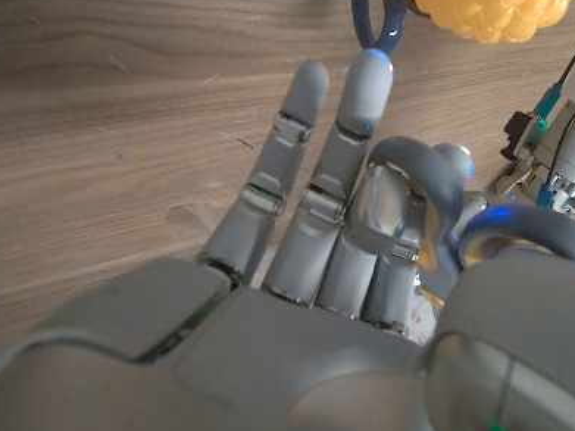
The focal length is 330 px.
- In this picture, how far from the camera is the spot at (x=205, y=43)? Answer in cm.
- I'd say 28.6 cm.
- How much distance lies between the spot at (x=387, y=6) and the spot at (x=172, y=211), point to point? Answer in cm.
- Close to 27.7 cm.
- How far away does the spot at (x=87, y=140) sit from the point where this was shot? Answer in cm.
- About 30.9 cm.
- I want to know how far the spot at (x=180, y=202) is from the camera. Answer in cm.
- About 37.9 cm.
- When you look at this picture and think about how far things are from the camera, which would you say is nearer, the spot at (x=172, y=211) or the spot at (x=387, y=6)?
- The closer one is the spot at (x=387, y=6).
